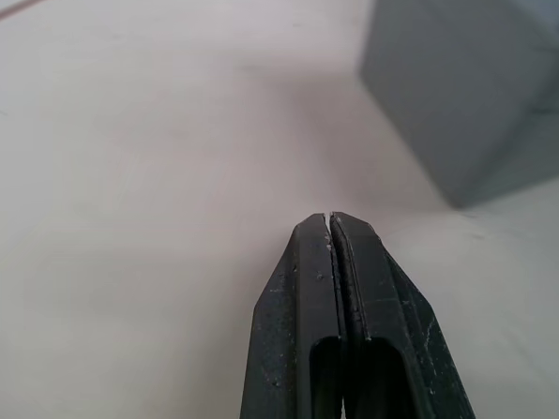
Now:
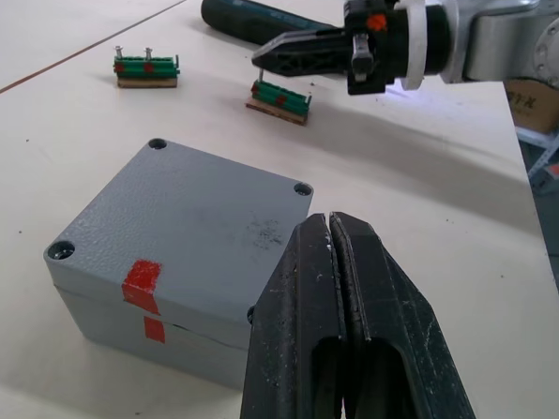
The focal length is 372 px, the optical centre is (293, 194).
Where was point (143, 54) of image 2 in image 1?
out of view
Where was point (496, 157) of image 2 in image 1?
out of view
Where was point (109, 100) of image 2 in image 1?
out of view
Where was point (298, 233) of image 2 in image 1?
on the gripper
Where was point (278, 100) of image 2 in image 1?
out of view
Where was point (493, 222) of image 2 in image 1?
out of view
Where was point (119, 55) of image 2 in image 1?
out of view
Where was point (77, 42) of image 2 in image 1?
out of view
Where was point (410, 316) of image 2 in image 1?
on the gripper
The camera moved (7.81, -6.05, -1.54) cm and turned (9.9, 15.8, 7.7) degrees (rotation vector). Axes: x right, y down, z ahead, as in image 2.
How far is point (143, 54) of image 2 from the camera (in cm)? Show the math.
Match in image 1: out of view, so can't triangulate
Depth by eye ~ 32.2 cm
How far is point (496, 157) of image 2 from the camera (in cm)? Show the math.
Match in image 1: out of view, so can't triangulate
Depth by eye ~ 32.6 cm
